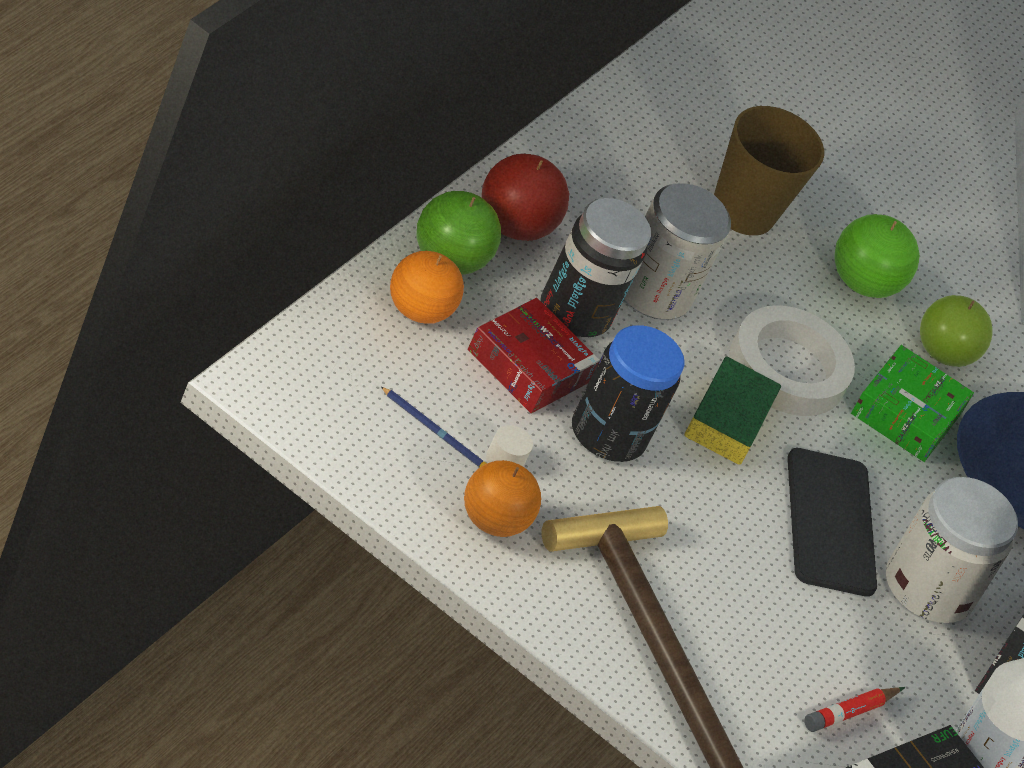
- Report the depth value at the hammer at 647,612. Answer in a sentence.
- The hammer at 647,612 has a depth from the camera of 3.35 m.
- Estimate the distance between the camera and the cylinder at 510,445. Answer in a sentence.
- The cylinder at 510,445 sits 3.42 m from the camera.
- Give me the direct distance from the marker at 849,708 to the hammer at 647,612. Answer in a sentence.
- The distance from the marker at 849,708 to the hammer at 647,612 is 0.19 m.
